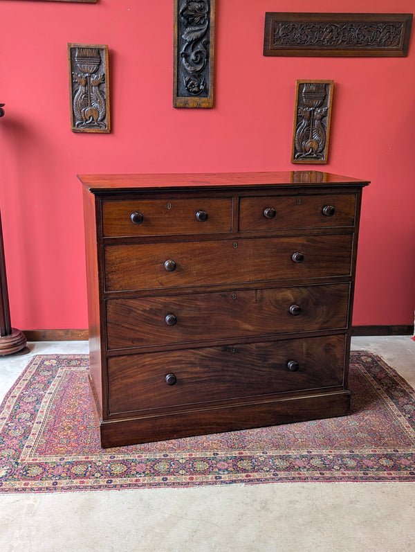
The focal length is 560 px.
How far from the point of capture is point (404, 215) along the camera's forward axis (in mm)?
3543

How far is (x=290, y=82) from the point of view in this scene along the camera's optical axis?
3266mm

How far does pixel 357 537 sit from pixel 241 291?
1.04 m

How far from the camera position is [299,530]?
6.32 feet

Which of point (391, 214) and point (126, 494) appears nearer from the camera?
point (126, 494)

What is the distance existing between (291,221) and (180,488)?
46.2 inches

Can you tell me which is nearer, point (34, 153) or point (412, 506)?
point (412, 506)

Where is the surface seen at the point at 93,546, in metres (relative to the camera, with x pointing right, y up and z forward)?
(-0.37, -0.88, 1.82)

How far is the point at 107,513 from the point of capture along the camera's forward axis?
1.99 metres

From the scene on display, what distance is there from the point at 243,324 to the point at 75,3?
77.2 inches

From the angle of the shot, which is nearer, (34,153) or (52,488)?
(52,488)

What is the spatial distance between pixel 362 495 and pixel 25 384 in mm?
1735

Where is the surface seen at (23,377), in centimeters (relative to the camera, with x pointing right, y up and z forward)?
(-97, -54, 298)

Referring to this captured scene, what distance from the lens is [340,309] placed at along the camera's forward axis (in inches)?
102

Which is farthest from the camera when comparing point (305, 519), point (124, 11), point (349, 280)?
point (124, 11)

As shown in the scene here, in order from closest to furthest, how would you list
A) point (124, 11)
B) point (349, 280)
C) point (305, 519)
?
point (305, 519) → point (349, 280) → point (124, 11)

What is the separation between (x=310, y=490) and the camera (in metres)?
2.13

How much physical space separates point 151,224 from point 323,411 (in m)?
1.23

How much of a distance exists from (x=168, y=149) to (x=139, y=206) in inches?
45.4

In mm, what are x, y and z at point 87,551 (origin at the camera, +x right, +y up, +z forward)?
(-384, -881, 1801)

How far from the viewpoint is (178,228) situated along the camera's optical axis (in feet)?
7.52

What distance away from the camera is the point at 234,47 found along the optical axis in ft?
10.4

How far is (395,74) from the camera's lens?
3.32 meters
